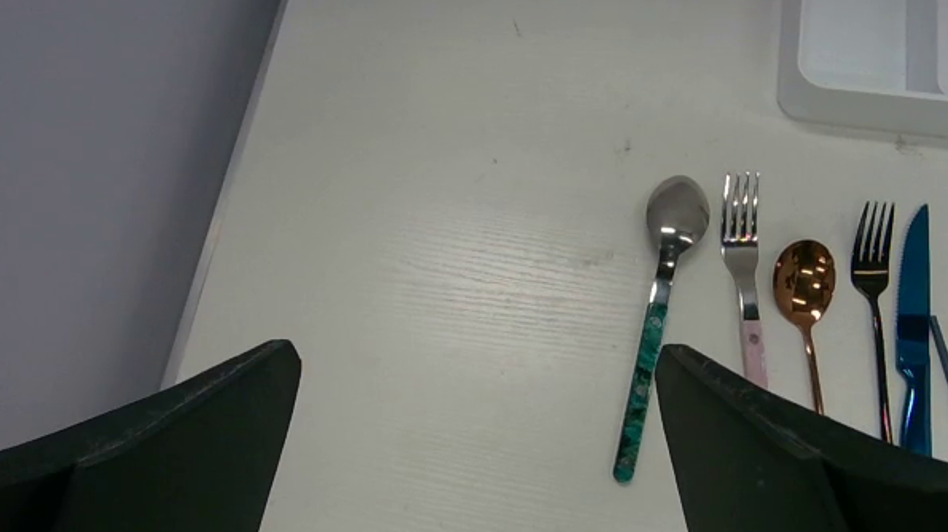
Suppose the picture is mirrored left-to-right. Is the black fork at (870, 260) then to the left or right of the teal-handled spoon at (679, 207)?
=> left
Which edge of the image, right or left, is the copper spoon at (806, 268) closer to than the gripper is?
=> right
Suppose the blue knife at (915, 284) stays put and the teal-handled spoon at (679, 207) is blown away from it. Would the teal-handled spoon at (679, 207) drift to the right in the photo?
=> no
